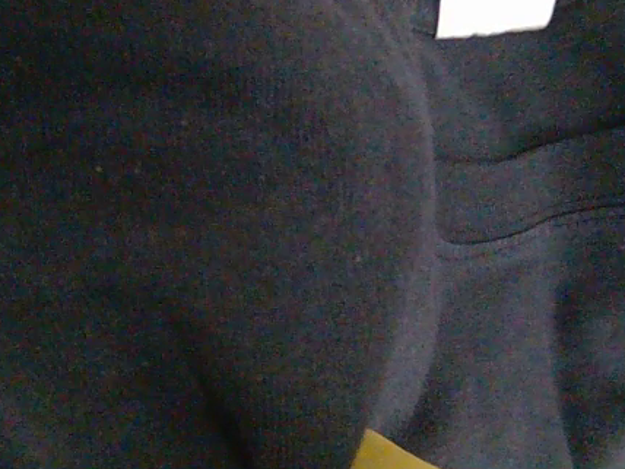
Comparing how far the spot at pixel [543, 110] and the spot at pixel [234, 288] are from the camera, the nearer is the spot at pixel [234, 288].
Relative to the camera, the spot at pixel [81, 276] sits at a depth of 0.06 m.
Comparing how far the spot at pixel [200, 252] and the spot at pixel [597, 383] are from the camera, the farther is the spot at pixel [597, 383].
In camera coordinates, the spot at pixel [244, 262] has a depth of 0.07 m.
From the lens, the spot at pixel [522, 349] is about 0.19 m away.
